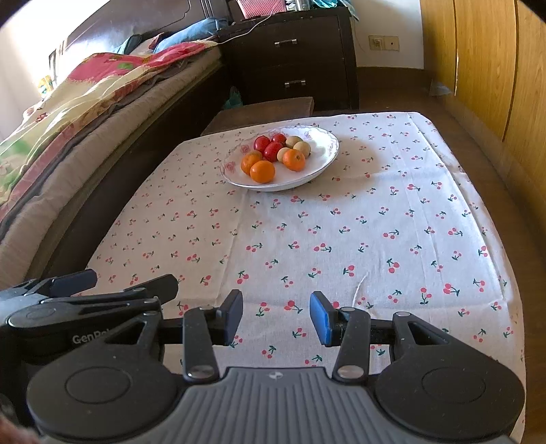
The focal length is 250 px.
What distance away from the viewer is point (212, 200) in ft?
1.229

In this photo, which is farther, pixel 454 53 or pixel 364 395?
pixel 454 53

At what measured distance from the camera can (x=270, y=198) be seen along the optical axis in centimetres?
34.8

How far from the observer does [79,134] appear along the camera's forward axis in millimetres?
363

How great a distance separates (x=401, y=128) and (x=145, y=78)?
2.067 ft

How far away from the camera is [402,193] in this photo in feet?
0.976

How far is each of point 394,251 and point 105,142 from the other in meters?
0.537

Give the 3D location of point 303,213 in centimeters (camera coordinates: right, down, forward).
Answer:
(3.5, -3.0, 31.5)

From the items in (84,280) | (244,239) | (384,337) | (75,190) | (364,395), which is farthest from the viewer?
(75,190)

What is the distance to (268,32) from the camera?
0.783 m

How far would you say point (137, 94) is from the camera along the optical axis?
1.650 ft

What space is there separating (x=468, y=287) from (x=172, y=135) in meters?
0.713

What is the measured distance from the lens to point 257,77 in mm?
951

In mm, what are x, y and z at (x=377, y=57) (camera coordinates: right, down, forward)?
(560, -994, 1061)

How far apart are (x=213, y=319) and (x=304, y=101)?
24.45 inches

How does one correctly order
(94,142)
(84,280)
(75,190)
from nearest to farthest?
1. (84,280)
2. (75,190)
3. (94,142)

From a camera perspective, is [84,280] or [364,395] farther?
[84,280]

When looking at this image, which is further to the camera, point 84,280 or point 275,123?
point 275,123

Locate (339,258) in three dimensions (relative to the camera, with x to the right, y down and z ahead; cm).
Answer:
(6.6, 2.2, 26.0)

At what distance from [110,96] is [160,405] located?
2.041 ft

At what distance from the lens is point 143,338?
0.067 m

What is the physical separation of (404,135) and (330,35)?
72.9cm

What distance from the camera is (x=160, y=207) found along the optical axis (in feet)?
1.299
